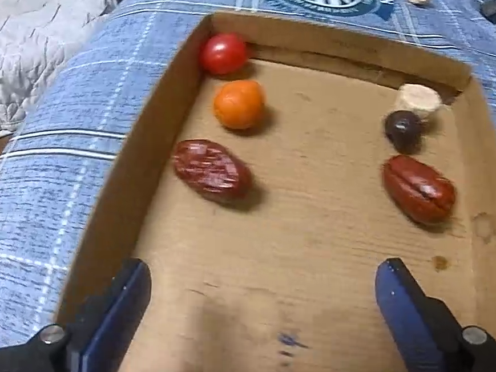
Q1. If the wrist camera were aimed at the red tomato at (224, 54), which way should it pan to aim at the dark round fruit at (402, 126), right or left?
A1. right

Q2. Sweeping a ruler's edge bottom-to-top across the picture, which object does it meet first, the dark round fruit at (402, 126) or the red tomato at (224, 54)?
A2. the dark round fruit

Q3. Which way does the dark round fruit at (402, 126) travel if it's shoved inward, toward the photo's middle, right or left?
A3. left

